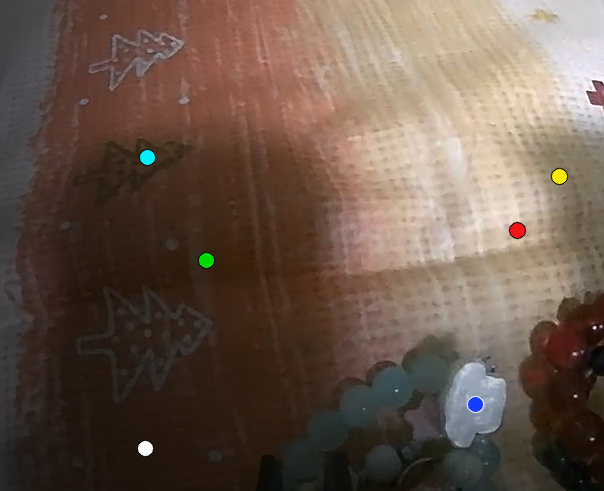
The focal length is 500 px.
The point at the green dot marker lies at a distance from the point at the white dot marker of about 5.8 centimeters.
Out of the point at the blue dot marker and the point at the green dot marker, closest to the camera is the point at the blue dot marker.
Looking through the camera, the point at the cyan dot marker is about 16.9 centimeters away.
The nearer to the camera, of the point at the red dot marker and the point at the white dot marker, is the point at the white dot marker.
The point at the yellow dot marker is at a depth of 16.2 centimeters.
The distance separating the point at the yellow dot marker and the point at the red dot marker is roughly 3.0 centimeters.
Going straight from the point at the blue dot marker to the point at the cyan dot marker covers 13.2 centimeters.
